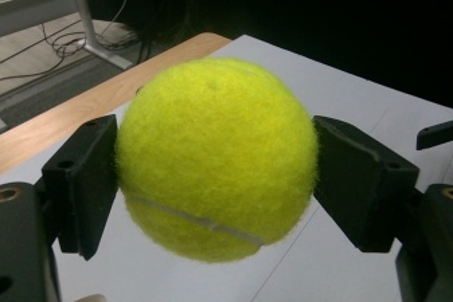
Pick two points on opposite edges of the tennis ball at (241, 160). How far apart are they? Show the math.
Real size ≈ 6.7 cm
Endpoints: (116, 160), (316, 160)
Size in pixels = 316 − 116 = 200 px
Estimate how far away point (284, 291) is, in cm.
25.2
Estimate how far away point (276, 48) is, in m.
0.563
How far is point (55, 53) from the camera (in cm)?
198.6
